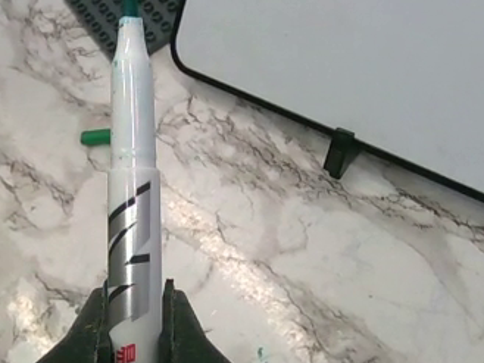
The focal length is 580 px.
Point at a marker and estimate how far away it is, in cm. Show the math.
Location: (133, 285)
Edge pixels: (108, 282), (162, 282)
Size in the image = 162 - 108 = 54 px
True size ≈ 1.0 cm
Distance from the camera = focal length * true size / size in the image = 580 * 1.0 / 54 = 10.7 cm
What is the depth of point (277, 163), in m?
0.429
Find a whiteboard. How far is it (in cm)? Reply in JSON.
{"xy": [440, 16], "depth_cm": 34.3}
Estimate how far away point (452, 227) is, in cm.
37.5
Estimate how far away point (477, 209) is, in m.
0.376
